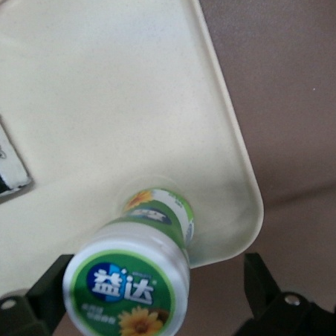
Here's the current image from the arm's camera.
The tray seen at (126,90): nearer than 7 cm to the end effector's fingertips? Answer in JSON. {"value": false}
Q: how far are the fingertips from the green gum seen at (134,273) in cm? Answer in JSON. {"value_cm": 4.0}
